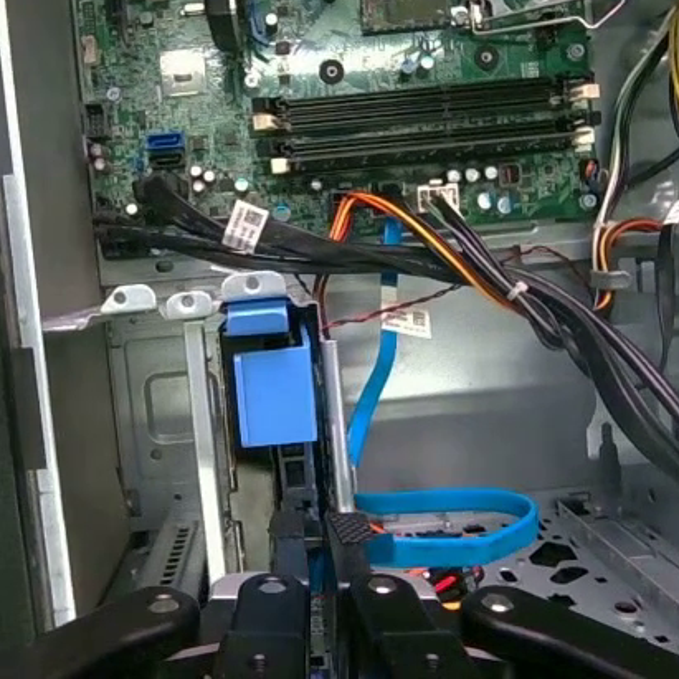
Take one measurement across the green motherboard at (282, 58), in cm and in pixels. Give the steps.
True size ~ 24.5 cm
Edge pixels: (80, 58), (588, 58)
Apparent size = 588 - 80 = 508 px
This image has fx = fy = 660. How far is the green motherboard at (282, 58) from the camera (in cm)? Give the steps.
Distance from the camera = focal length * true size / apparent size = 660 * 24.5 / 508 = 31.8 cm
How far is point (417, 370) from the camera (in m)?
0.339
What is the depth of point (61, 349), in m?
0.253
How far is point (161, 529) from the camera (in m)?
0.323
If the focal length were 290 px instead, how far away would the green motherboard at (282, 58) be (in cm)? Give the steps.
Distance from the camera = focal length * true size / apparent size = 290 * 24.5 / 508 = 14.0 cm
